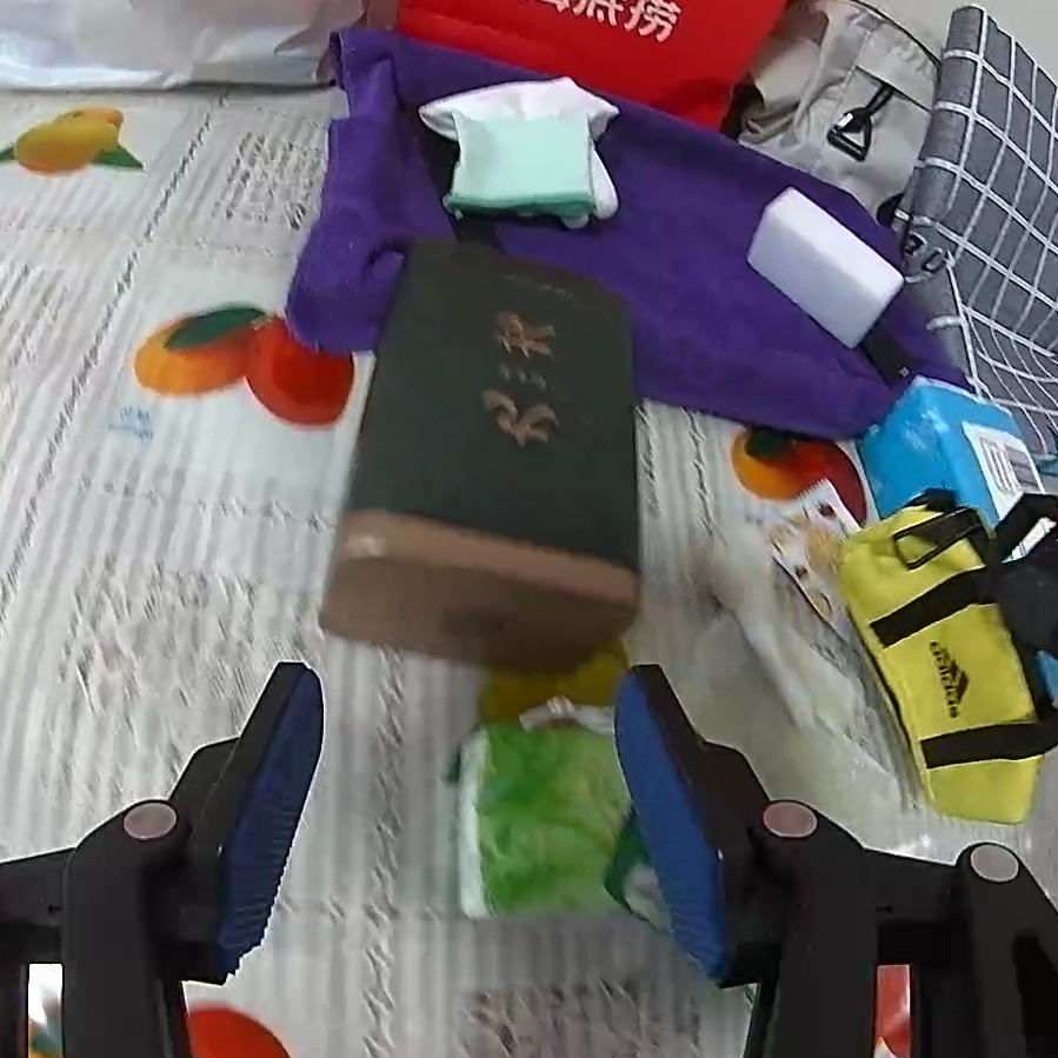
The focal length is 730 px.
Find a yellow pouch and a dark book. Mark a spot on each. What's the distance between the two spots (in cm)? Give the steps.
Yellow pouch: at (946, 681), depth ≈ 19.5 cm
Dark book: at (499, 445), depth ≈ 18.9 cm
Gap in the image plane ≈ 16.7 cm
Depth gap = 19.5 − 18.9 = 0.6 cm
Total distance = √(gap in the image plane² + depth gap²) = √(16.7² + 0.6²) = 16.7 cm
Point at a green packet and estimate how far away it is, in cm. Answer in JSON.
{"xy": [540, 811], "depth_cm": 17.6}
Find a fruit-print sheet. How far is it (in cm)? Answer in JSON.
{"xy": [11, 410], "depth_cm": 22.0}
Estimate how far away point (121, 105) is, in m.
0.319
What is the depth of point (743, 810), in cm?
7.9
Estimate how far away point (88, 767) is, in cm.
17.2
